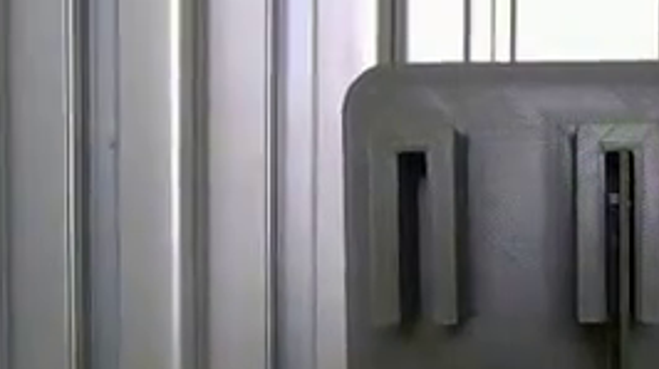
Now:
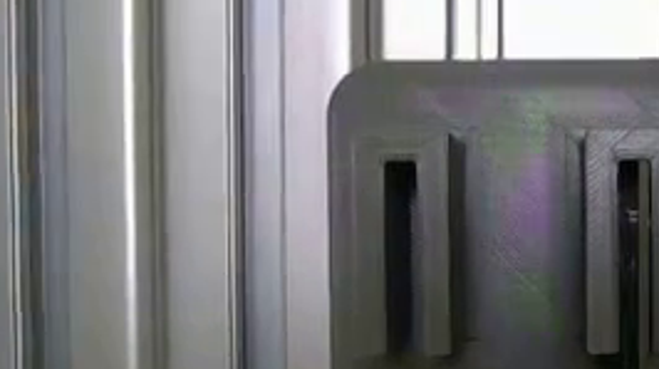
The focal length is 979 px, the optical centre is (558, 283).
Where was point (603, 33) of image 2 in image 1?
[603, 37]
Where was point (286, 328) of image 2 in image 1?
[316, 300]
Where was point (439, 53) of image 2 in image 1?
[456, 54]
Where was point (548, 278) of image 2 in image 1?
[552, 257]
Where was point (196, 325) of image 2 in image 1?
[235, 297]
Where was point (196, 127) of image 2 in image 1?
[236, 118]
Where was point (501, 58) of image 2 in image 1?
[509, 59]
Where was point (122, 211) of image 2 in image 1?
[169, 194]
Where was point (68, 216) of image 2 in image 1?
[120, 198]
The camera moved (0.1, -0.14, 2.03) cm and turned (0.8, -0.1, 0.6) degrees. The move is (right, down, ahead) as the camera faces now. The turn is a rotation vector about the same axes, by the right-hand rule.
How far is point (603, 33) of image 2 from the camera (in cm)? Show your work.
In image 1: (603, 37)
Lens distortion: small
Without the rotation = (603, 37) rotated by (-0.8, 0.1, -0.6) degrees = (602, 51)
Disparity in y = 51 - 33 = 18 px
Pixels from centre = 51 - 283 = -232 px
Depth = (focal length * move down - pixels from centre * move ahead) / disparity = (979 * (-0.14) - (-232) * 2.03) / 18 = (-137.06 - (-470.96)) / 18 = 333.9 / 18 = 18.5 cm
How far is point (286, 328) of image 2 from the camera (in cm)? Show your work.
In image 1: (316, 300)
Lens distortion: small
Without the rotation = (316, 300) rotated by (-0.8, 0.1, -0.6) degrees = (318, 316)
Disparity in x = 318 - 286 = 32 px
Pixels from centre = 318 - 558 = -240 px
Depth = (focal length * move right - pixels from centre * move ahead) / disparity = (979 * 0.1 - (-240) * 2.03) / 32 = (97.9 - (-487.2)) / 32 = 585.1 / 32 = 18.3 cm
